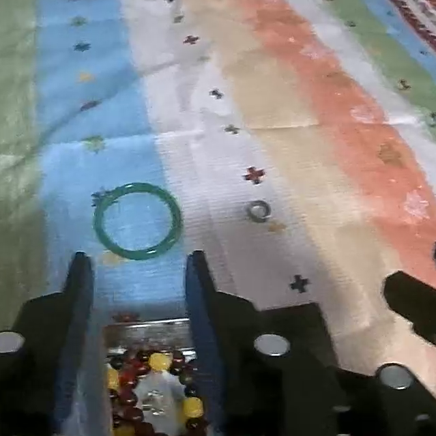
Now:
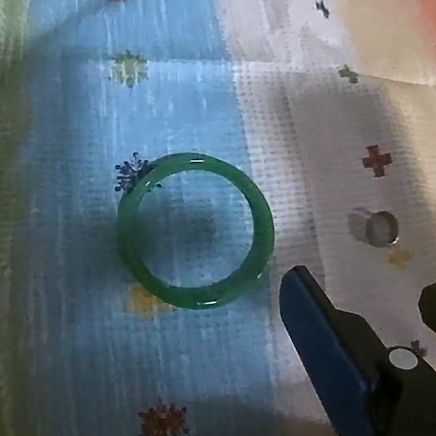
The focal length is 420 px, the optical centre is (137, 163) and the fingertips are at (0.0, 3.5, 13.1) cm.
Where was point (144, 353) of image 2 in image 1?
[112, 284]
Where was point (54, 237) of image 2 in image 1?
[59, 230]
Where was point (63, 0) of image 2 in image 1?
[55, 111]
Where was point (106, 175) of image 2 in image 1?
[87, 199]
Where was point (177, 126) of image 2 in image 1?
[124, 170]
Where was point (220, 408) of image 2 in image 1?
[160, 312]
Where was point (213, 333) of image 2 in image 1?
[153, 272]
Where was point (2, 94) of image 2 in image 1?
[26, 163]
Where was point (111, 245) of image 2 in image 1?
[91, 232]
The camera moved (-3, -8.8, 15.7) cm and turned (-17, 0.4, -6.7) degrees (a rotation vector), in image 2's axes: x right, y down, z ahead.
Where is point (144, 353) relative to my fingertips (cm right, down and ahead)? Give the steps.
Same point in image 1: (112, 284)
Lens distortion: significant, but it mostly cancels in the depth
Without the rotation = (112, 284) rotated by (17, -0.4, 6.7) degrees = (104, 153)
Shift in y = 153 - 353 = -200 px
Pixels from centre = 153 - 163 = -10 px
Depth = (focal length × move down - pixels from centre × move ahead) / shift = (420 × (-8.8) - (-10) × 15.7) / (-200) = (-3696 - (-157)) / (-200) = -3539 / (-200) = 17.7 cm
Right of the camera ≈ 0.3 cm
Down from the camera ≈ 8.6 cm
Offset = (right, down, depth) - fingertips = (0.3, 8.6, 17.7) - (0.0, 3.5, 13.1) = (0.3, 5.1, 4.6) cm
Between the fingers? no
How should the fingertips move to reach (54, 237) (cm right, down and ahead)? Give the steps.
Same point in image 1: (59, 230)
Lens distortion: small
Without the rotation = (59, 230) rotated by (17, -0.4, 6.7) degrees = (56, 95)
Shift in y = 95 - 237 = -142 px
Pixels from centre = 95 - 163 = -68 px
Depth = (focal length × move down - pixels from centre × move ahead) / shift = (420 × (-8.8) - (-68) × 15.7) / (-142) = (-3696 - (-1067.6)) / (-142) = -2628.4 / (-142) = 18.5 cm
Right of the camera = (x - centre x) × depth / focal length = (54 - 137) × 18.5 / 420 = -3.7 cm
Down from the camera = (y - centre y) × depth / focal length = (237 - 163) × 18.5 / 420 = 3.3 cm
Offset = (right, down, depth) - fingertips = (-3.7, 3.3, 18.5) - (0.0, 3.5, 13.1) = (-3.7, -0.2, 5.4) cm
Between the fingers? no
